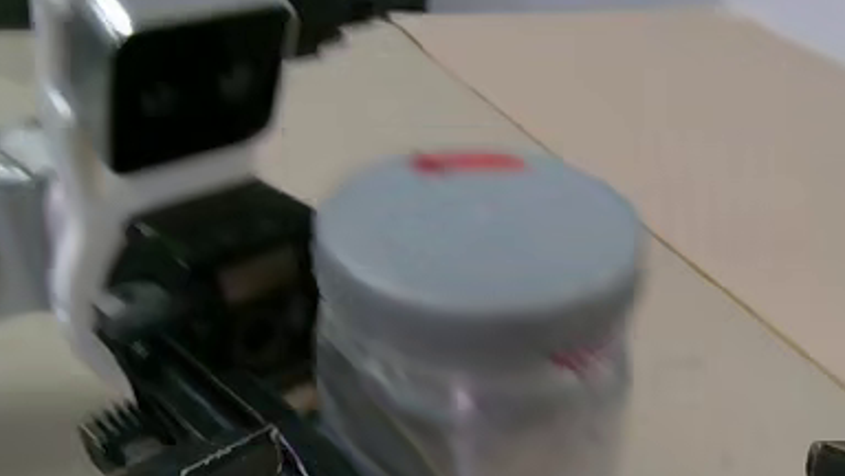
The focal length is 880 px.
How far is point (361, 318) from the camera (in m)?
0.123
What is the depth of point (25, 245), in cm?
23.8
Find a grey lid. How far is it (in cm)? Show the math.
Position in the image: (480, 258)
Endpoints: (315, 257), (639, 257)
Span in the image = 639 - 315 = 324 px
Actual span ≈ 4.6 cm
Distance = focal length · actual span / span in the image = 880 · 4.6 / 324 = 12.5 cm
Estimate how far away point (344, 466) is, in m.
0.158
